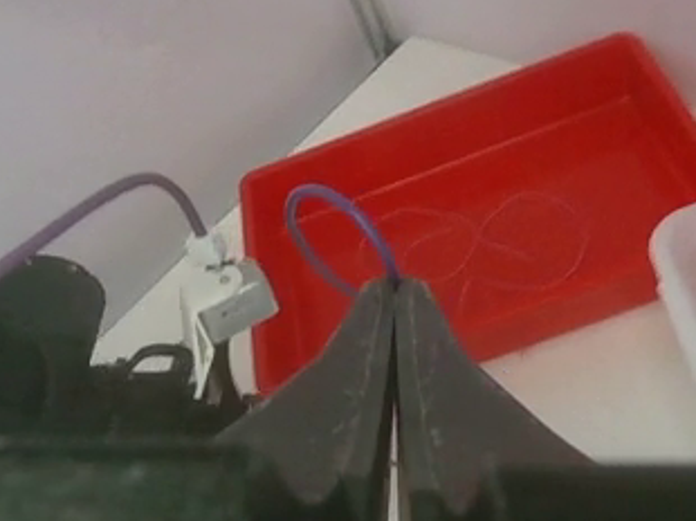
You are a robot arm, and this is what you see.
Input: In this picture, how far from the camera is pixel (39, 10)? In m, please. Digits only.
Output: 0.858
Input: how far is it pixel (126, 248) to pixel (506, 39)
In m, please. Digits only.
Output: 0.515
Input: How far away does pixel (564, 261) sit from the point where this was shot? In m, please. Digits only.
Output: 0.803
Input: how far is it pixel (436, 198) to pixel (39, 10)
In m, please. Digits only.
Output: 0.440
